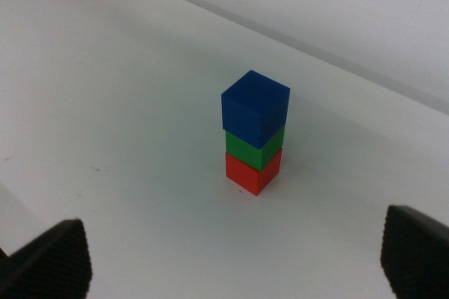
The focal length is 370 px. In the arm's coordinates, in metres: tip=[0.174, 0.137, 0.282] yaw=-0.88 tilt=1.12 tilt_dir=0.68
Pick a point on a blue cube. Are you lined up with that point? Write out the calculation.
Blue cube: at (254, 100)
Spot straight below the gripper: below the image
Offset right in the image ≈ 0.026 m
Offset up in the image ≈ 0.225 m
Image right, in the arm's axes = (cos(yaw), sin(yaw)) = (cos(-0.88), sin(-0.88)) = (0.637, -0.771)
Image up, in the arm's axes = (-sin(yaw), cos(yaw)) = (0.771, 0.637)
Move = offset right × image right + offset up × image up = 0.026 × (0.637, -0.771) + 0.225 × (0.771, 0.637) = (0.190, 0.123) m
New position = tip + move = (0.174, 0.137) + (0.190, 0.123) = (0.364, 0.260) m
Distance to move = √(0.190² + 0.123²) = 0.226 m
Lined up (within 0.02 m)? 0.226 ≥ 0.02, so no
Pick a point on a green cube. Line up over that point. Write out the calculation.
Green cube: at (254, 157)
Spot straight below the gripper: below the image
Offset right in the image ≈ 0.031 m
Offset up in the image ≈ 0.220 m
Image right, in the arm's axes = (cos(yaw), sin(yaw)) = (cos(-0.88), sin(-0.88)) = (0.637, -0.771)
Image up, in the arm's axes = (-sin(yaw), cos(yaw)) = (0.771, 0.637)
Move = offset right × image right + offset up × image up = 0.031 × (0.637, -0.771) + 0.220 × (0.771, 0.637) = (0.189, 0.116) m
New position = tip + move = (0.174, 0.137) + (0.189, 0.116) = (0.363, 0.253) m
Distance to move = √(0.189² + 0.116²) = 0.222 m
Lined up already (within 0.02 m)? 0.222 ≥ 0.02, so no
